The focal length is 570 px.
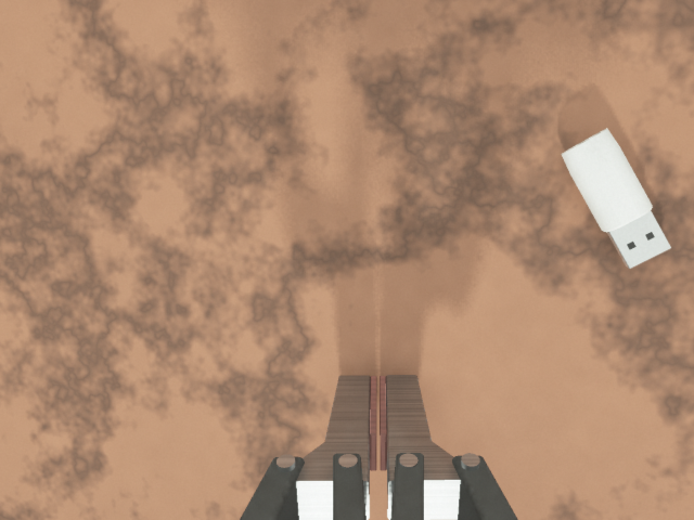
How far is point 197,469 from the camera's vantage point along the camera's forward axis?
8.00 inches

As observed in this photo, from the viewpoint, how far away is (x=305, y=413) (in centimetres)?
19.0

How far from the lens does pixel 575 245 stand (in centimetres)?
16.1

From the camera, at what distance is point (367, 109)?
169mm

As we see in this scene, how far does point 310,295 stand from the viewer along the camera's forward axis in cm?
18.3

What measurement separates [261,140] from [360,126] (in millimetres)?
31

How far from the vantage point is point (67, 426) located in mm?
213

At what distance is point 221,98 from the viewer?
0.180m

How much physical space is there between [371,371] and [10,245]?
133 millimetres

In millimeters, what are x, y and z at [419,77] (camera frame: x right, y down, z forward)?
(21, -53, 164)

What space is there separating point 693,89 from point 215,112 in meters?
0.138

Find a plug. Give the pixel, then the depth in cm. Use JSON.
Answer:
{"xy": [616, 198], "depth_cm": 14.7}

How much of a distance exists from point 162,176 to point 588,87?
132mm

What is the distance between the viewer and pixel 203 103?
0.595 feet

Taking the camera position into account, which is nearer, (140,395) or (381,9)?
(381,9)

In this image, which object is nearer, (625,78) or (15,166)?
(625,78)

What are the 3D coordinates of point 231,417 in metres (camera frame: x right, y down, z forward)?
(-0.039, 0.054, 0.197)
